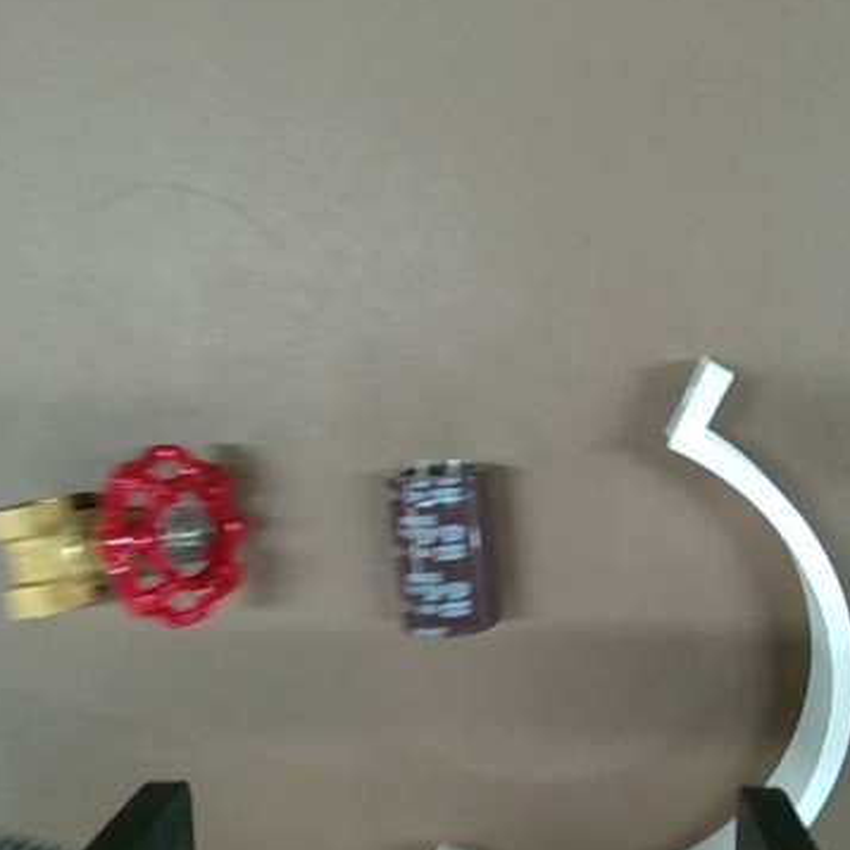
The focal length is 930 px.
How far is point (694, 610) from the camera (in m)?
0.284
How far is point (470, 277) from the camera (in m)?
0.273
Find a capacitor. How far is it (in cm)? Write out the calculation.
Location: (444, 544)
Edge pixels: (397, 553), (492, 545)
Size in pixels = √((492 − 397)² + (553 − 545)²) = 95 px
Actual size ≈ 2.7 cm
Depth = focal length × actual size ÷ size in pixels = 930 × 2.7 ÷ 95 = 26.4 cm
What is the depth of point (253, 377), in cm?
28.3
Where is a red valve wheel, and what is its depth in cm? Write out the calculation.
Location: (167, 525)
Edge pixels: (170, 446), (170, 625)
Size in pixels = 625 − 446 = 179 px
Actual size ≈ 5.1 cm
Depth = focal length × actual size ÷ size in pixels = 930 × 5.1 ÷ 179 = 26.5 cm
